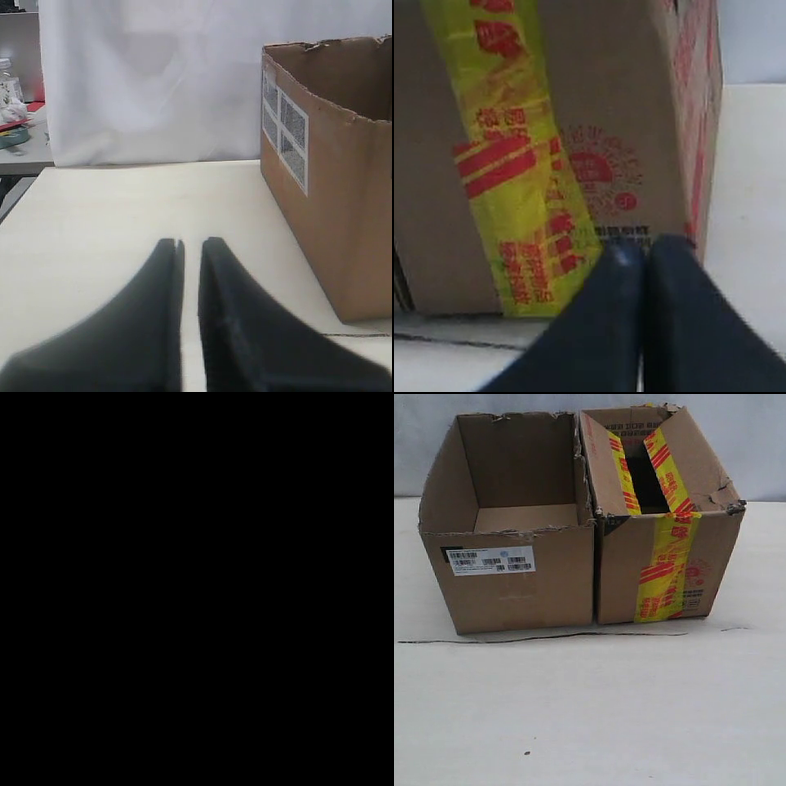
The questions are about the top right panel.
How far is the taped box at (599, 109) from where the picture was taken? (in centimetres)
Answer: Roughly 35.1 centimetres.
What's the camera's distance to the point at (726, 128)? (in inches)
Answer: I'd estimate 24.5 inches.
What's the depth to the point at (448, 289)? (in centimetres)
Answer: About 44.5 centimetres.
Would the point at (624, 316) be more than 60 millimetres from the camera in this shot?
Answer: yes
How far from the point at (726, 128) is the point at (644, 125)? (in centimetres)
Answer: 28.7 centimetres
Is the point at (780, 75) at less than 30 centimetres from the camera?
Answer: no
